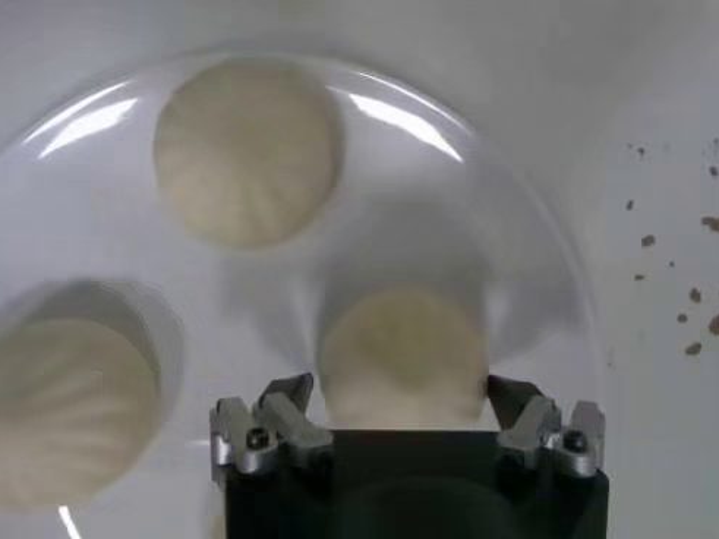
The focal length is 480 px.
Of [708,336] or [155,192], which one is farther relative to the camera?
[708,336]

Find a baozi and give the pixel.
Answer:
[401, 352]

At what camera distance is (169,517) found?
0.768ft

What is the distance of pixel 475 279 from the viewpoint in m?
0.246

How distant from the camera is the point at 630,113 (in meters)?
0.260

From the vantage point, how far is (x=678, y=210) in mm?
258

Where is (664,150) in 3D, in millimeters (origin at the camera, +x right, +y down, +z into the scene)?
(170, -67, 260)

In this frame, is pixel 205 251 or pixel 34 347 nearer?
pixel 34 347

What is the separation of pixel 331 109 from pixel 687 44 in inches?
8.20

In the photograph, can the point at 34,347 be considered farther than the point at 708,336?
No

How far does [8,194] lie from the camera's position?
0.217 meters

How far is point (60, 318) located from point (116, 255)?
0.127 feet

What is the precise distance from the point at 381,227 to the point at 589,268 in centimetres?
11.5

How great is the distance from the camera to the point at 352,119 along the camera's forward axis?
235 millimetres

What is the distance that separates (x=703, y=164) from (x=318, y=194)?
21.6 cm

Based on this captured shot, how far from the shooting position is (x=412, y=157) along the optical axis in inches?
9.50

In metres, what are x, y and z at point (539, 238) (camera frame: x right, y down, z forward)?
(0.094, -0.017, 0.248)

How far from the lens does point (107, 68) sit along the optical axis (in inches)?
9.70
